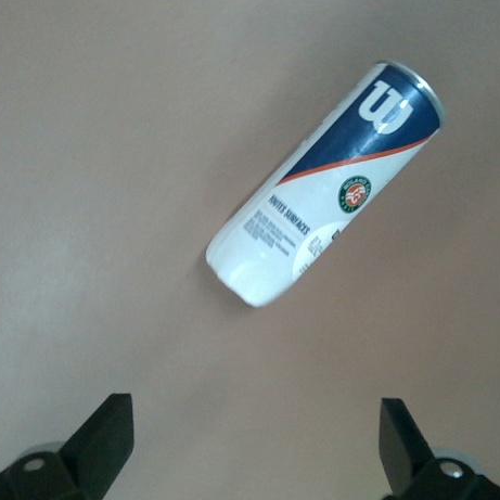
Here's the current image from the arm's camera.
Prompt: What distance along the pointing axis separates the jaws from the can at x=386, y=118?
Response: 15.8 centimeters

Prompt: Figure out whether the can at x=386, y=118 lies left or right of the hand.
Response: right

